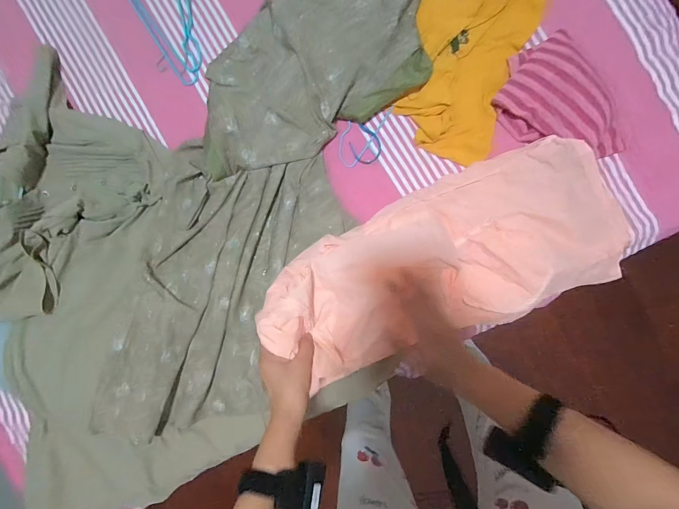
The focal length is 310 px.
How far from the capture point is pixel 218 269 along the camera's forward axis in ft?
1.913

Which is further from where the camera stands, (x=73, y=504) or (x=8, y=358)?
(x=73, y=504)

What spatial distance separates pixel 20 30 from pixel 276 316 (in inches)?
30.21

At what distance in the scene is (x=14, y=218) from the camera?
0.569m

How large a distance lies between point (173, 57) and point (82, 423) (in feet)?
2.196

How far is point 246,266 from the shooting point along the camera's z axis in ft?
1.891

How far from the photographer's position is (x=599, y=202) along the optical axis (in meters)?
0.509

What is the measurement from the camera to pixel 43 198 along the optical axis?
0.607 metres

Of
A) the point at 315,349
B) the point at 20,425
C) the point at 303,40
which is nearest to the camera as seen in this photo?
the point at 315,349

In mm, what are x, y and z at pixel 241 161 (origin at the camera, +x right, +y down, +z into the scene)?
(-176, -168, 566)

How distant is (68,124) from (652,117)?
108.1 cm

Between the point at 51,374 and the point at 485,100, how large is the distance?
0.884 meters

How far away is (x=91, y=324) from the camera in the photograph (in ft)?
1.831

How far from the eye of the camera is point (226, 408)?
59.4cm

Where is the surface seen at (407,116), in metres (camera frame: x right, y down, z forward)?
(0.121, -0.245, 0.559)

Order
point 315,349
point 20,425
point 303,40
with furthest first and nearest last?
1. point 20,425
2. point 303,40
3. point 315,349

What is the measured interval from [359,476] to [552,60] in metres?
0.766

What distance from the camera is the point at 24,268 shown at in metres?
0.554

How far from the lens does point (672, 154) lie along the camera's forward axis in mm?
564

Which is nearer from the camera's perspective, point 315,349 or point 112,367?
point 315,349

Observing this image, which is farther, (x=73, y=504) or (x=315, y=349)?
(x=73, y=504)

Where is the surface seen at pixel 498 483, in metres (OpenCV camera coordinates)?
(0.249, 0.358, 0.493)

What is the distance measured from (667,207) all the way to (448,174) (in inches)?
17.15
